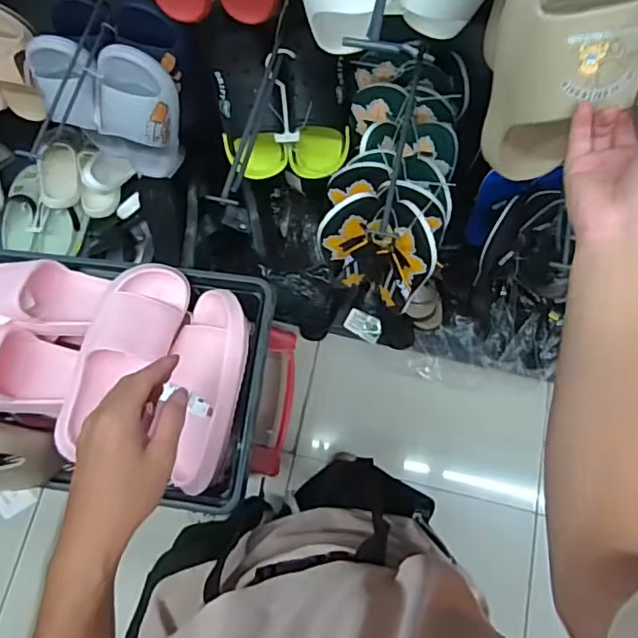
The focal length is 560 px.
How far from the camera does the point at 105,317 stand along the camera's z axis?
756 mm

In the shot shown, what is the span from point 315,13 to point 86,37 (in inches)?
16.92

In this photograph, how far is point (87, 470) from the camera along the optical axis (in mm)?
437

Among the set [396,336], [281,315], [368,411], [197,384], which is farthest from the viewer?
[368,411]

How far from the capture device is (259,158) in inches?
39.00

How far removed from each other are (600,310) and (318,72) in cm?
63.9

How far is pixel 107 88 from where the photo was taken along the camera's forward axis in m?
0.838

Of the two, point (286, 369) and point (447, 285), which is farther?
point (286, 369)

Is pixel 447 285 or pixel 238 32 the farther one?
pixel 447 285

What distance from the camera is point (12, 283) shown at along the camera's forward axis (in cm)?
82.7

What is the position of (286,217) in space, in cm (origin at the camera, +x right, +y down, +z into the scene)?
(-8.2, -26.3, 139.0)

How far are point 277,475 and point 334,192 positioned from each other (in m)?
0.948

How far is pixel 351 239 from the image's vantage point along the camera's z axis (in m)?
0.784

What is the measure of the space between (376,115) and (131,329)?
1.639 ft

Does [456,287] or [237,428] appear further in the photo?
[456,287]

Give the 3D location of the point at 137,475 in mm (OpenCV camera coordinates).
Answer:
(-136, 113, 440)

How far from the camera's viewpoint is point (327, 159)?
99.5 cm

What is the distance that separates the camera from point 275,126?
2.985 ft

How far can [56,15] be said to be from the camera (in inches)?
33.80

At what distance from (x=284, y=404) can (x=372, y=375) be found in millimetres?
1260

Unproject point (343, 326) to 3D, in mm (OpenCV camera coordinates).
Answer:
(63, 9, 1436)

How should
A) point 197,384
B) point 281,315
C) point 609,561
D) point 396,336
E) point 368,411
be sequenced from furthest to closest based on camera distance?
point 368,411 > point 281,315 > point 396,336 > point 197,384 > point 609,561

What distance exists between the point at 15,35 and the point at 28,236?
0.704m
